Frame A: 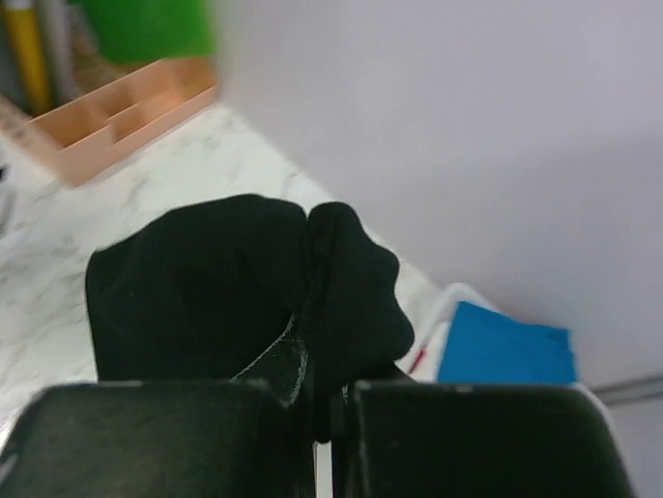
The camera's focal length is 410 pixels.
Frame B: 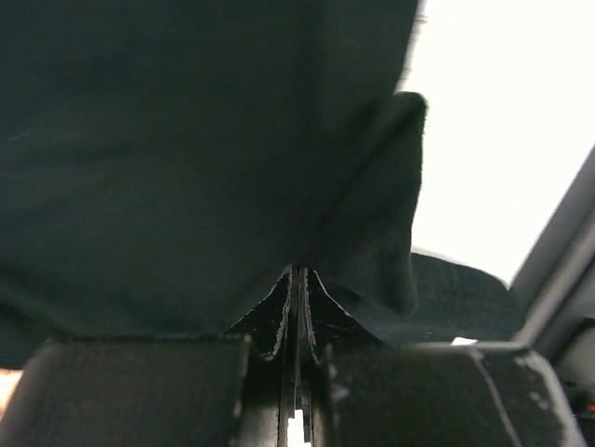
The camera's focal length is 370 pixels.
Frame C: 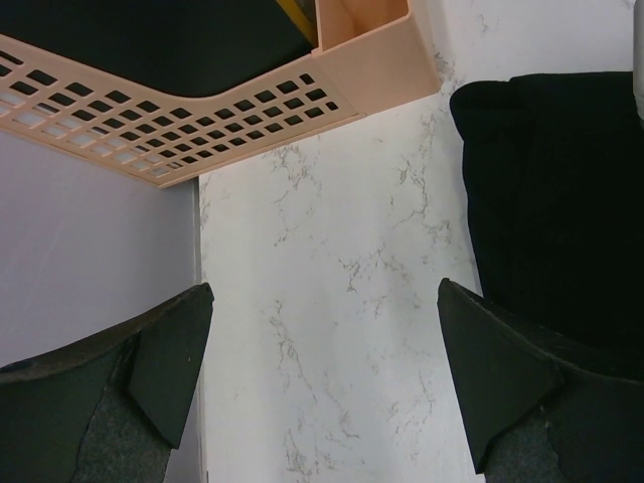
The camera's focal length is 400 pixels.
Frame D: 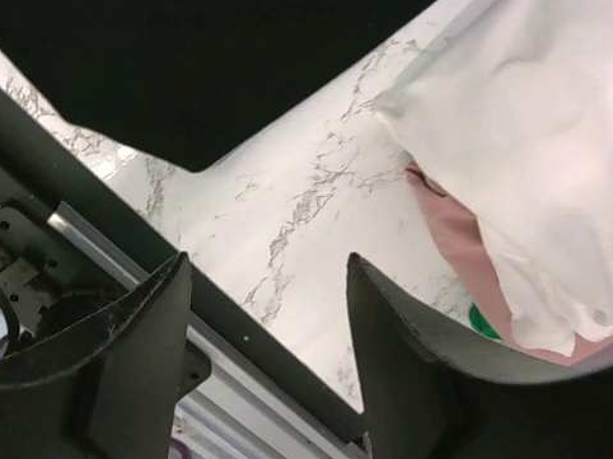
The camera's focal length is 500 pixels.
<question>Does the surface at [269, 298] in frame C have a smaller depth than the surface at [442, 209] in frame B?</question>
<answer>no</answer>
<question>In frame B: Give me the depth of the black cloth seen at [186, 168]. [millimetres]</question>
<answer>194</answer>
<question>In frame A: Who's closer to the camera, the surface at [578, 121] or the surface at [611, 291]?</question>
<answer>surface at [578, 121]</answer>
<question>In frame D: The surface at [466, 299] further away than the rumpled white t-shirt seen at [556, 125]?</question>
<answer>yes</answer>
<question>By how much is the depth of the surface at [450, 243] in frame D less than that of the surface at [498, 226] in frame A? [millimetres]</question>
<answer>284</answer>
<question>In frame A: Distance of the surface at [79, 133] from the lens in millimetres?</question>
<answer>634</answer>
